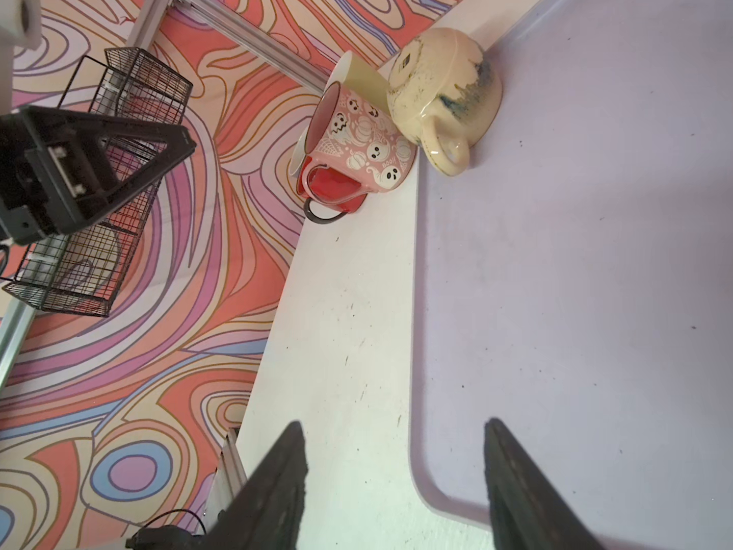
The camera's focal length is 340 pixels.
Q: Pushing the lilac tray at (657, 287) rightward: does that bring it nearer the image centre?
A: no
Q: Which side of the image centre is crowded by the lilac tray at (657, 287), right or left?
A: right
